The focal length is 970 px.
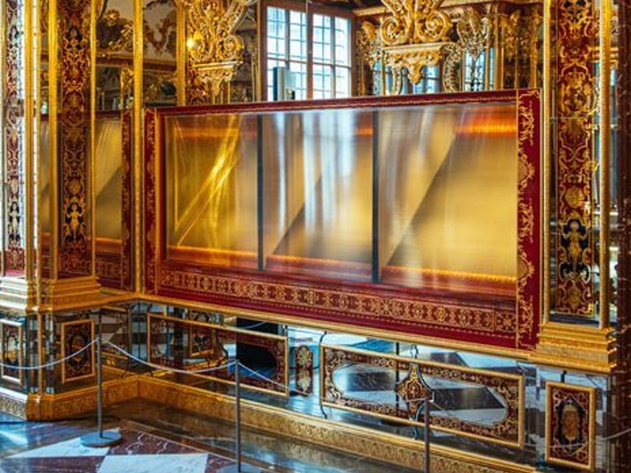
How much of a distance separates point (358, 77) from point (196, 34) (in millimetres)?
4602

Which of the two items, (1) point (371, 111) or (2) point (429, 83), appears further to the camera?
(2) point (429, 83)

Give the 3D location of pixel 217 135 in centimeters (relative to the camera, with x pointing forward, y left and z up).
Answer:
(656, 65, 68)

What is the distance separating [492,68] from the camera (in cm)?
1152

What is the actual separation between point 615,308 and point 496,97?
4.15 ft

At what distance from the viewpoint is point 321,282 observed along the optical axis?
19.4ft

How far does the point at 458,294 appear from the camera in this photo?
5.20m

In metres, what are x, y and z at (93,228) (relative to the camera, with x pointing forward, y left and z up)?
(6.88, 1.54, 0.06)

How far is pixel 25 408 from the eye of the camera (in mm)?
6669

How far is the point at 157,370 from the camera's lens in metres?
7.09

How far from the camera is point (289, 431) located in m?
6.11

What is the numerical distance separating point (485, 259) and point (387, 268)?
2.25 feet

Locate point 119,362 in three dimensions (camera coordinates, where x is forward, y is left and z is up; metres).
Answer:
(7.20, 1.42, -0.92)

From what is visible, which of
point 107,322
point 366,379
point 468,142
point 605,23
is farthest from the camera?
point 107,322

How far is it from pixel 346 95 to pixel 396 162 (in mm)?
6231

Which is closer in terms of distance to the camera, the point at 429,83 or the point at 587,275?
the point at 587,275

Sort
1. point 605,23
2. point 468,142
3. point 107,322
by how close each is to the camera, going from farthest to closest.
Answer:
point 107,322, point 468,142, point 605,23

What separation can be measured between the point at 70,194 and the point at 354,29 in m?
4.78

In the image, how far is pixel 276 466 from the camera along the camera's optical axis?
5.52m

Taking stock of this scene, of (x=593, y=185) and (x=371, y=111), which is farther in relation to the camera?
(x=371, y=111)

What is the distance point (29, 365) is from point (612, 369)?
13.2 ft

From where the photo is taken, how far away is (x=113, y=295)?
701cm

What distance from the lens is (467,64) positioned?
11.8 metres
